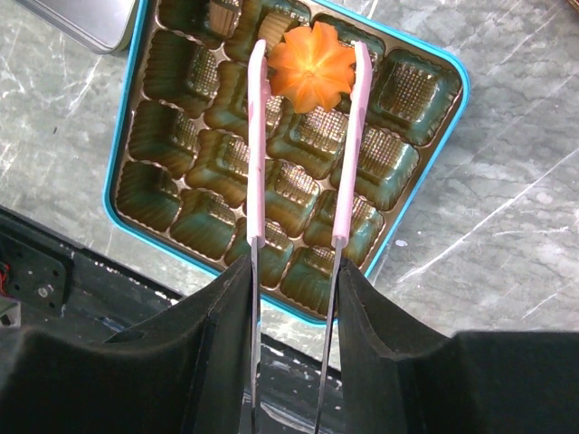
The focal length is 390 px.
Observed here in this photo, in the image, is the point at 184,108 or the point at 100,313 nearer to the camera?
the point at 184,108

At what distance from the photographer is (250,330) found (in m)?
0.119

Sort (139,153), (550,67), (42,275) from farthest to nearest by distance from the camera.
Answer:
(42,275) > (139,153) > (550,67)

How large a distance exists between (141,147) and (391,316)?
9.21 inches

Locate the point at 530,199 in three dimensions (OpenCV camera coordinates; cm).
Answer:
(16.0, -1.2, 25.1)

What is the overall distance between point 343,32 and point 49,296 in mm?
367

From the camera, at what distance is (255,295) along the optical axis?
128mm

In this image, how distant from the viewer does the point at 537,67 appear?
22.4 centimetres

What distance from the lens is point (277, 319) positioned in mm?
341

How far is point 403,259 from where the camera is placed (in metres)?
0.290

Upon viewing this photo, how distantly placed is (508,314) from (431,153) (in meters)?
0.158

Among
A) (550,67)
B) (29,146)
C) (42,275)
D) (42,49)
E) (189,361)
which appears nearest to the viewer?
(189,361)

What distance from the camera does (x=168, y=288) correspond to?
0.363m

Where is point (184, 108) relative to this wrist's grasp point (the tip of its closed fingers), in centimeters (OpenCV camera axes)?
(-6.9, -8.7, 10.4)

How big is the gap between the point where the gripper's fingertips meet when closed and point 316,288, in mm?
144

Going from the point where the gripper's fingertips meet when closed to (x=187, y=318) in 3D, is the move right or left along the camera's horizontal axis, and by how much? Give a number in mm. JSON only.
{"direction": "left", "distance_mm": 25}

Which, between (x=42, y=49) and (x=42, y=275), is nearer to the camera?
(x=42, y=49)

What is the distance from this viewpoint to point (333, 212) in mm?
288

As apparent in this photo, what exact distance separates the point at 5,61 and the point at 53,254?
0.169m

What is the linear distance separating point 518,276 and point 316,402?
0.210 meters

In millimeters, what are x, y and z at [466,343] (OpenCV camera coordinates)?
(15, 11, 32)

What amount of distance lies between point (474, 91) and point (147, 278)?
30.8 cm

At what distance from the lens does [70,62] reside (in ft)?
1.014

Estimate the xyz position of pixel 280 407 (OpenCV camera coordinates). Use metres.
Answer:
(-0.009, 0.181, 0.372)

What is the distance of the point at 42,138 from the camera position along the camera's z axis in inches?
13.46

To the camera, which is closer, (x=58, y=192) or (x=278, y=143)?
(x=278, y=143)

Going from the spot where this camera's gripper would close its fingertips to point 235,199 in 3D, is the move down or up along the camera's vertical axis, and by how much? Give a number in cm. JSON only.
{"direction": "up", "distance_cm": 3.0}
